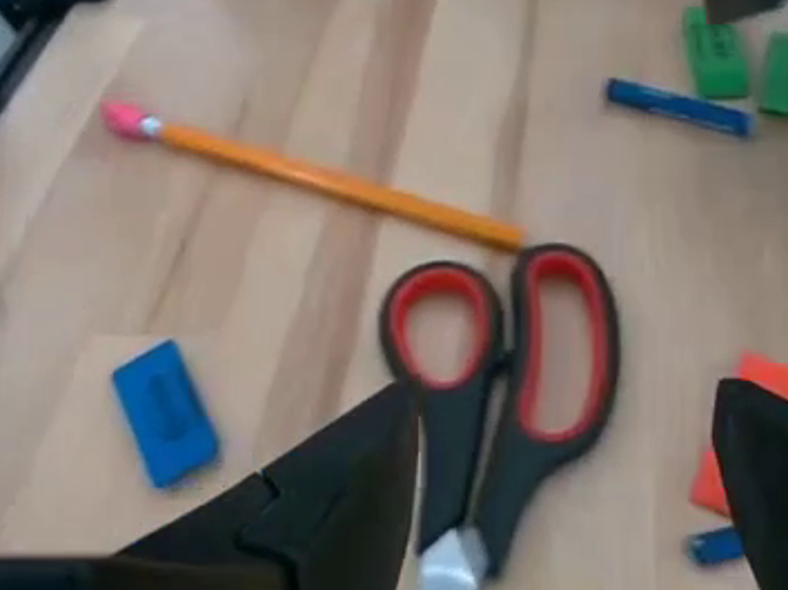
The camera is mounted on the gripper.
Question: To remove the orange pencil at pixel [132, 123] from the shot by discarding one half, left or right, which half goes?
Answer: Left.

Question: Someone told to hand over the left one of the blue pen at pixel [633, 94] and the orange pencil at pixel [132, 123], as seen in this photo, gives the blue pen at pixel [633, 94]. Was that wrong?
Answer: Yes.

